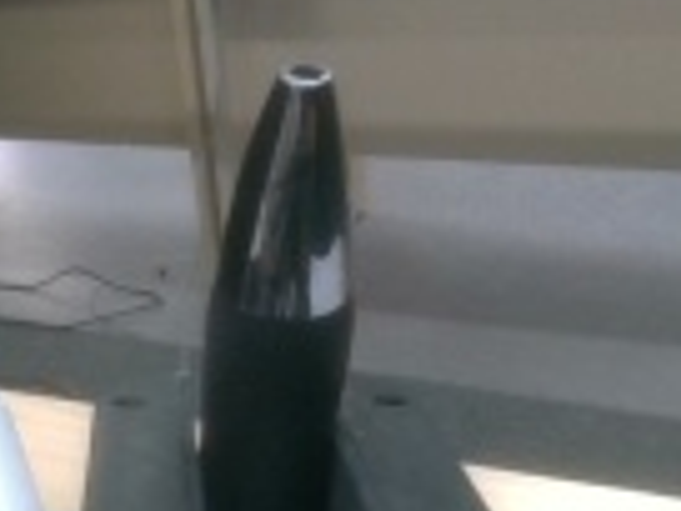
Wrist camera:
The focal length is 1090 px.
Is the black pen at [272, 368] located more distant from the camera compared to the spot at pixel [563, 293]? Answer in JSON.
=> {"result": false}
Estimate how far from the lens the spot at pixel [152, 182] is. I need it in centimeters. Answer in JSON.
=> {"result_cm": 249}
Say the depth of the spot at pixel [343, 67]. I need it in centimeters. Answer in JSON.
=> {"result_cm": 159}
Which lies at the greater depth: the spot at pixel [162, 217] or the spot at pixel [653, 37]? Answer in JSON.
=> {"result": "spot at pixel [162, 217]"}
At what distance from the camera does the spot at pixel [127, 318] appear in centimeters? Answer in JSON.
=> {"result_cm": 192}
dist the spot at pixel [563, 293] to the black pen at [272, 368] in centimeters? Answer in JSON.
=> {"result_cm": 191}
Depth estimate for the spot at pixel [52, 458], please. I need it in centimeters. Answer in JSON.
=> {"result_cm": 43}
